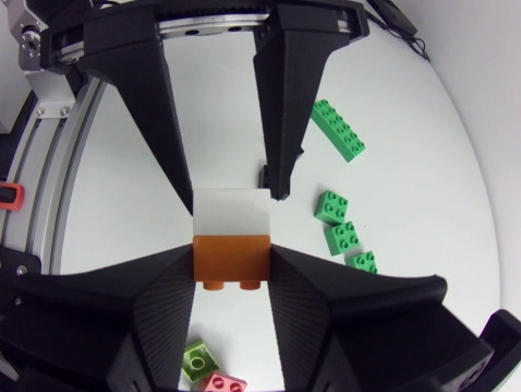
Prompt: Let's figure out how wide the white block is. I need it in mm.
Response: 18 mm

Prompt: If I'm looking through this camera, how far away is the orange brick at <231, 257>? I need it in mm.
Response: 96 mm

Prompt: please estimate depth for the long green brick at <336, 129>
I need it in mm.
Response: 317 mm

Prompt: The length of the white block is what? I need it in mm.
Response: 30 mm

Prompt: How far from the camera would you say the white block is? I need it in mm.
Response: 99 mm

